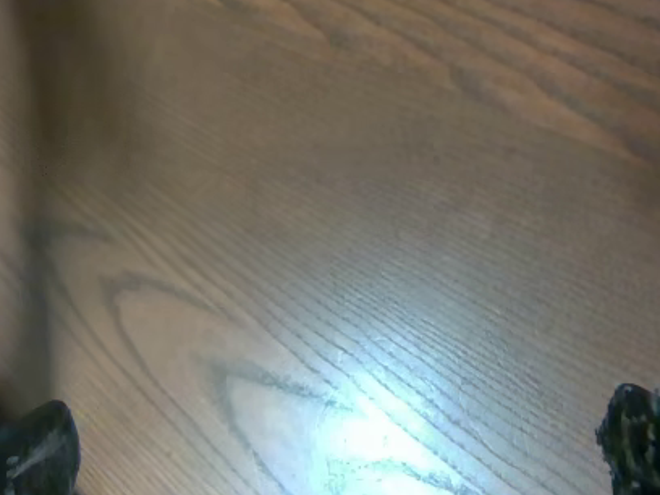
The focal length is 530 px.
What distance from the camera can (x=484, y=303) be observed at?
0.271 m

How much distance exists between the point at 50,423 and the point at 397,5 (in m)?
0.280

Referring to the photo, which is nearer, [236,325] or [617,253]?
[617,253]

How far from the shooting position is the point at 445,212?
281 millimetres

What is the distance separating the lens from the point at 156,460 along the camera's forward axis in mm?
362

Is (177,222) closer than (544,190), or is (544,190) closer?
(544,190)

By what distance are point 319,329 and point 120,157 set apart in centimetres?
20.1

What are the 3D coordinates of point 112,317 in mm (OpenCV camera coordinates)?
(-160, 52, 383)

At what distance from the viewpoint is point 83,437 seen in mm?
393

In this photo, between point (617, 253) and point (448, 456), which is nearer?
point (617, 253)

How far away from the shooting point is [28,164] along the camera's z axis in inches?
16.93

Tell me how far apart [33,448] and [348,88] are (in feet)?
0.869

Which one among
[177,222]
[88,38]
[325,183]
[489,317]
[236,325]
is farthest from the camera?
[88,38]

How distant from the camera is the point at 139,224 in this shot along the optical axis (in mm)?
374

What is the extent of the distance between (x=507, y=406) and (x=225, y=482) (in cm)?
18.7

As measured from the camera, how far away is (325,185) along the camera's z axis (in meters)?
0.312

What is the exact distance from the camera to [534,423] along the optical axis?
10.16 inches

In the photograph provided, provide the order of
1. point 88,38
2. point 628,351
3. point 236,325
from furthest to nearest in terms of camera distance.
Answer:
point 88,38 → point 236,325 → point 628,351

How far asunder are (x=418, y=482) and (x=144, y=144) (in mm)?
286

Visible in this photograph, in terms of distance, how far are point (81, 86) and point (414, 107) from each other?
26.9 cm

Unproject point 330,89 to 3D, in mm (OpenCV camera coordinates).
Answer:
(0, -93, 312)

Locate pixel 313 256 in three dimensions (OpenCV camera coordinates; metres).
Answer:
(-0.010, 0.005, 0.314)

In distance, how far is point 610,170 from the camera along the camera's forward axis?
0.815ft
